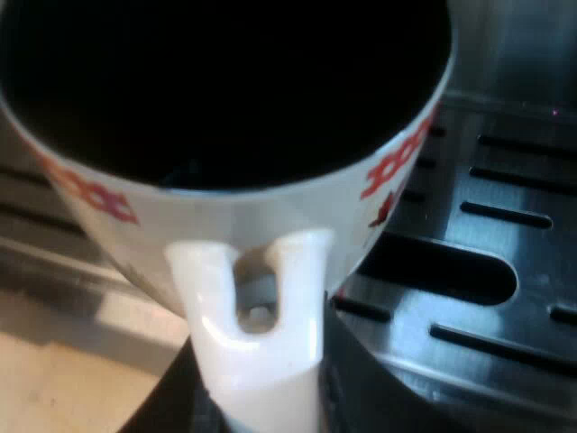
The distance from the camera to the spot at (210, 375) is 8cm.
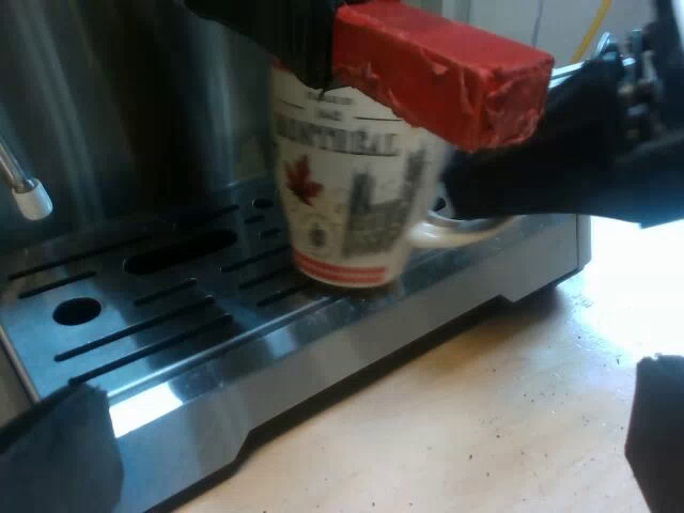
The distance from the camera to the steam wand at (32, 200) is 29cm.
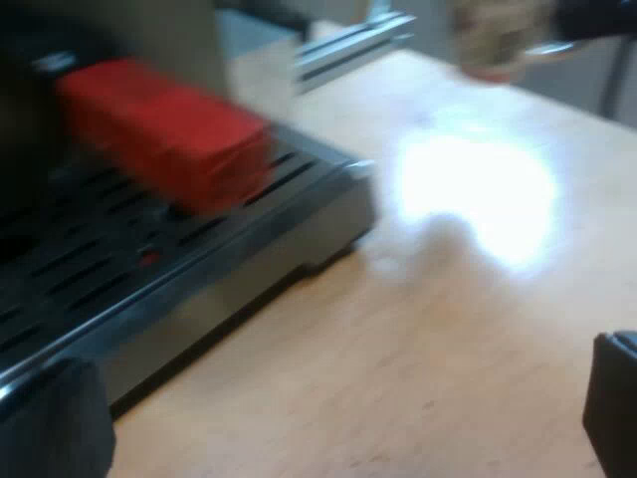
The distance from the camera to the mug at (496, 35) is 38cm.
